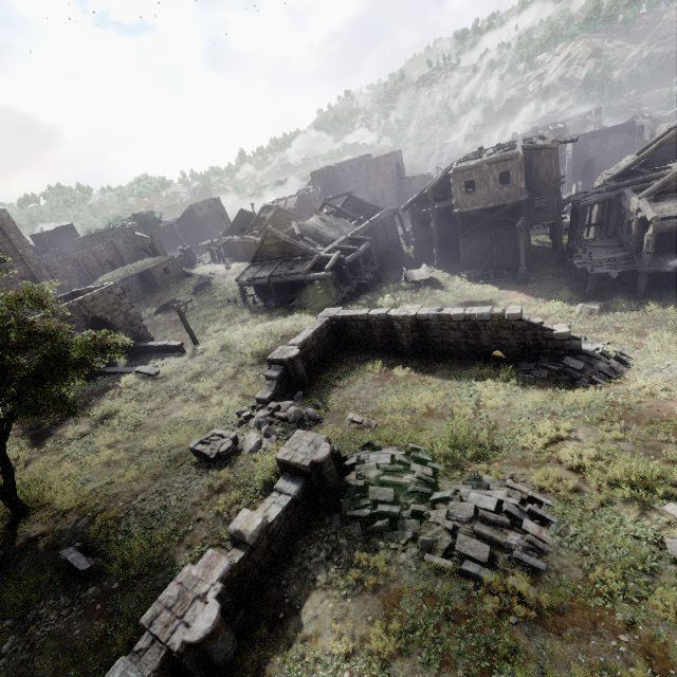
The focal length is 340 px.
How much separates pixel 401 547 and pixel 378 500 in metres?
1.41

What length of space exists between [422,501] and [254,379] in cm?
1211

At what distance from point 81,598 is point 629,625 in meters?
12.8

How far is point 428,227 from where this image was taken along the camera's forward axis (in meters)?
32.5

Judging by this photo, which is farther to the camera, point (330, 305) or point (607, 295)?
point (330, 305)

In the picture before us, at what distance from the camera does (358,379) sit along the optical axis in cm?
1705

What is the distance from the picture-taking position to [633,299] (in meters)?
18.9

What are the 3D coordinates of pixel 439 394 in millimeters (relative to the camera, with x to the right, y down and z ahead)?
(4339, 2385, 14539)

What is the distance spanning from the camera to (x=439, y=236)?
31.3m

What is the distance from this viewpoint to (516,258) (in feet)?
93.0

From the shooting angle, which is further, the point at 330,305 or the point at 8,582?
the point at 330,305

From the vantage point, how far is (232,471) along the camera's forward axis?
1266 centimetres

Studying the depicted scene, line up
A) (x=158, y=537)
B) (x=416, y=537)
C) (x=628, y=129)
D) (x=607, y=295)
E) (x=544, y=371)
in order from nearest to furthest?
(x=416, y=537), (x=158, y=537), (x=544, y=371), (x=607, y=295), (x=628, y=129)

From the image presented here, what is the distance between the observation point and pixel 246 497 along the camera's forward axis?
11.5m

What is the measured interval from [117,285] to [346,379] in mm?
18853

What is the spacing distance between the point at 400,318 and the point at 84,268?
42121 millimetres

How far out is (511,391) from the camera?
14.0m

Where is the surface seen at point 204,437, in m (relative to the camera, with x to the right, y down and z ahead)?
(-5.52, 4.08, 13.95)

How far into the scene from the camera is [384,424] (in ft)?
44.7

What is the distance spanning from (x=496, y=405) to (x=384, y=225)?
92.8 ft

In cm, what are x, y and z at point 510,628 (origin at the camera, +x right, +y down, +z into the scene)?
(330, 557, 650)

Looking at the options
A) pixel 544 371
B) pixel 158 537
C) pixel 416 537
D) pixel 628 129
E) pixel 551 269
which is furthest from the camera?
pixel 628 129
